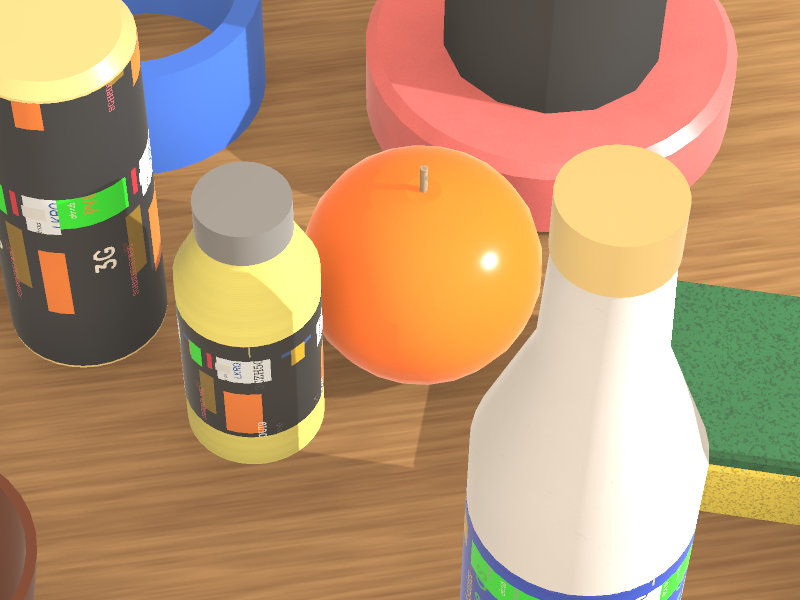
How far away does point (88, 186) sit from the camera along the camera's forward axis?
0.662 meters

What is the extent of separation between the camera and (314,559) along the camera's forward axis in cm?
68.5

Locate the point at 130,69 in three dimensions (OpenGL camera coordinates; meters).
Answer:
(-0.080, 0.068, -0.645)

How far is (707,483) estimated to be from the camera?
0.684 meters

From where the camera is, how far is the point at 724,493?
0.687m

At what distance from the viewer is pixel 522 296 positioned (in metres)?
0.695

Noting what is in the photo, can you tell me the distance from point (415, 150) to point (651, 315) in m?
0.230

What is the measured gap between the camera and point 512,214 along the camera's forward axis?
69.4 centimetres

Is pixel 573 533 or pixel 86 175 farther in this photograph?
pixel 86 175

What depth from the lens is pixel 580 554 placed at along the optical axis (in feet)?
1.738

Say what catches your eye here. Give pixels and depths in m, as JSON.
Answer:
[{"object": "can", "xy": [77, 183], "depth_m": 0.659}]

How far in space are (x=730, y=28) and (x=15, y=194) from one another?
27.8 cm

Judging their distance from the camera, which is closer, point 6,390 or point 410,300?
point 410,300

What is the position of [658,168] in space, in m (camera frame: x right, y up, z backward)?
(0.057, 0.029, -0.478)

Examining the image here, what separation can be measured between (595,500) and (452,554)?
174mm

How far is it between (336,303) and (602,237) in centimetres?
23.4

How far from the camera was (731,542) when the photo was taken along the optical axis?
2.267 ft

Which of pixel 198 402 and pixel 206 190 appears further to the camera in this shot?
pixel 198 402
